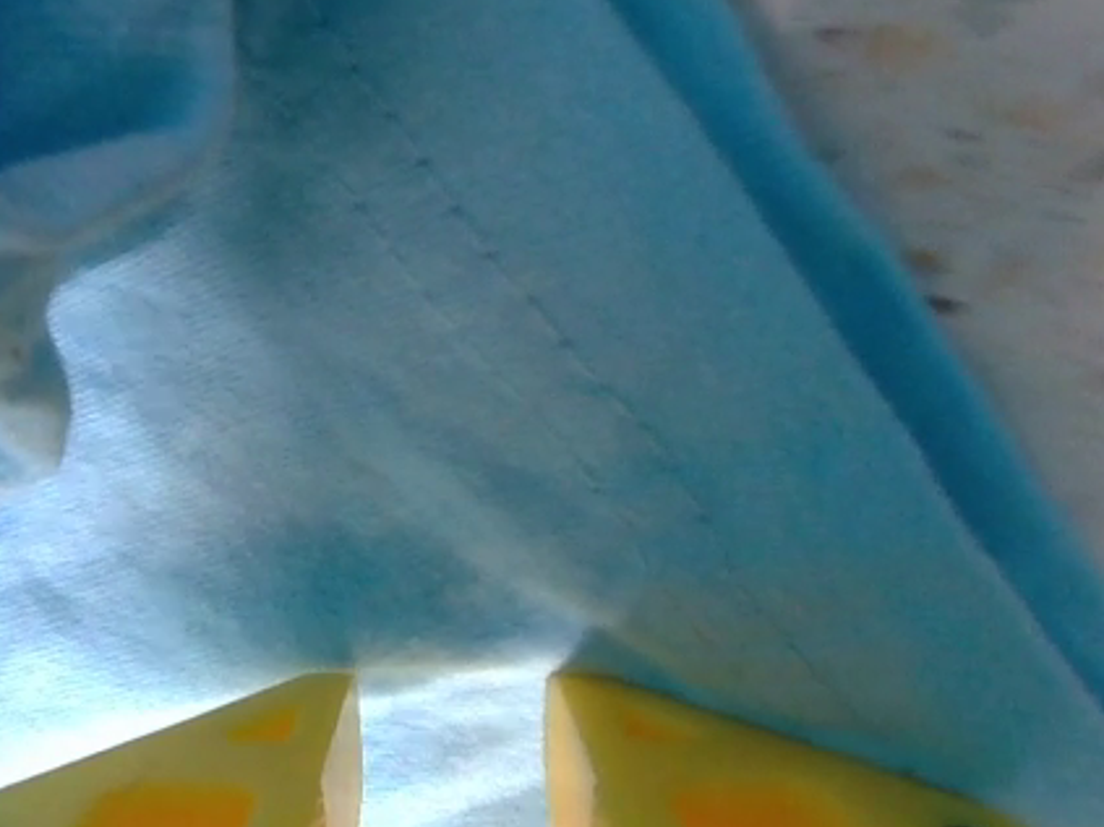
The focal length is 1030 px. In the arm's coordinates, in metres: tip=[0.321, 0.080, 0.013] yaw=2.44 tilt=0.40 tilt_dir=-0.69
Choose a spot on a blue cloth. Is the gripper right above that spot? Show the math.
Blue cloth: at (306, 254)
Spot straight below the gripper: (467, 699)
Error right in the image ~ -0.012 m
Error up in the image ~ 0.044 m
Image right, in the arm's axes = (cos(yaw), sin(yaw)) = (cos(2.44), sin(2.44)) = (-0.764, 0.645)
Image up, in the arm's axes = (-sin(yaw), cos(yaw)) = (-0.645, -0.764)
Move = error right * image right + error up * image up = -0.012 * (-0.764, 0.645) + 0.044 * (-0.645, -0.764) = (-0.019, -0.041) m
Goal = tip + move = (0.321, 0.080) + (-0.019, -0.041) = (0.302, 0.039) m
Distance to move = sqrt((-0.019)**2 + (-0.041)**2) = 0.045 m
Lined up (within 0.02 m)? 0.045 >= 0.02, so no
